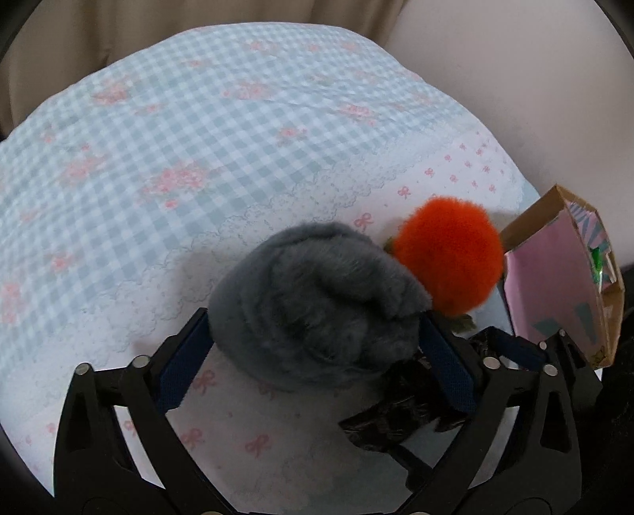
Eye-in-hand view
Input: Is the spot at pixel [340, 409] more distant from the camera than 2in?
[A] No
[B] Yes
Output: [B] Yes
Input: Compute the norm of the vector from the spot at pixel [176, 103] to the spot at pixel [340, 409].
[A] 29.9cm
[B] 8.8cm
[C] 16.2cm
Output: [A] 29.9cm
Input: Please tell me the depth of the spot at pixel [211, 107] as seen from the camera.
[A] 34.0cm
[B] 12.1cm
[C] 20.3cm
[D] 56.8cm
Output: [C] 20.3cm
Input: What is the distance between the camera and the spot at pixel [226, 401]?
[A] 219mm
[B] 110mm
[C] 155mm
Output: [B] 110mm
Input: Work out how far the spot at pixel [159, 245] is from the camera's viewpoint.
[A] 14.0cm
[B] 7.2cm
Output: [A] 14.0cm
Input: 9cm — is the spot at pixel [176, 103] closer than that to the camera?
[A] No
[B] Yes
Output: [A] No
